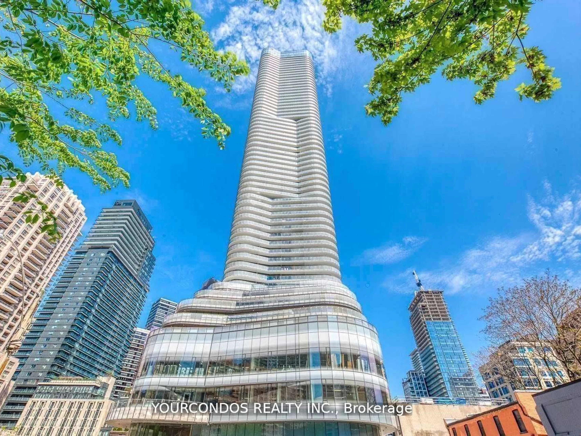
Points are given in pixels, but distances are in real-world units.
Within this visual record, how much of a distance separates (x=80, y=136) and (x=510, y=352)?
120 ft

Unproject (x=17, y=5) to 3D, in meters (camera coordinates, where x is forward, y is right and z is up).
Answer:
(4.66, -4.63, 3.58)

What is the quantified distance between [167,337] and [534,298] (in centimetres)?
4391

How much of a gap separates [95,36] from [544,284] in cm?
2976

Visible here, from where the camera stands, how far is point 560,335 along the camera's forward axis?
2044cm

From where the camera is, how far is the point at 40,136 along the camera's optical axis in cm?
741

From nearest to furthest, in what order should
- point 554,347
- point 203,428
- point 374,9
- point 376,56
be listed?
1. point 374,9
2. point 376,56
3. point 554,347
4. point 203,428

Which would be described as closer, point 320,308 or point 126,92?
point 126,92

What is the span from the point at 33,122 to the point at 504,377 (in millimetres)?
46278

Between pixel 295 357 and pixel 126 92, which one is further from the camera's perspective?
pixel 295 357

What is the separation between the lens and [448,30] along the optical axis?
623 cm

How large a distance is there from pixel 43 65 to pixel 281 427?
1479 inches

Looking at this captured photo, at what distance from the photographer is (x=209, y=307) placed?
5620 cm

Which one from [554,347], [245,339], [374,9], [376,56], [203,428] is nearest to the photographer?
[374,9]

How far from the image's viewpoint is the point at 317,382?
33156 millimetres

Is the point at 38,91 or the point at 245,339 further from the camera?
the point at 245,339

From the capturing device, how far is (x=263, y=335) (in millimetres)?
40207

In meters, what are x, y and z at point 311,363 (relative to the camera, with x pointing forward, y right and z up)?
(35.05, 2.45, -17.88)

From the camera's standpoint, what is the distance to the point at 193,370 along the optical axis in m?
39.1

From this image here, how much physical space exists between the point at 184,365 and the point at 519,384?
3954cm

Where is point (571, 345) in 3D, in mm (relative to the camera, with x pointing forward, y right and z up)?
(19816, 18874, -8645)

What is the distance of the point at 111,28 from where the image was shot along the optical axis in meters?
5.27

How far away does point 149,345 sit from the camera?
42.5 metres
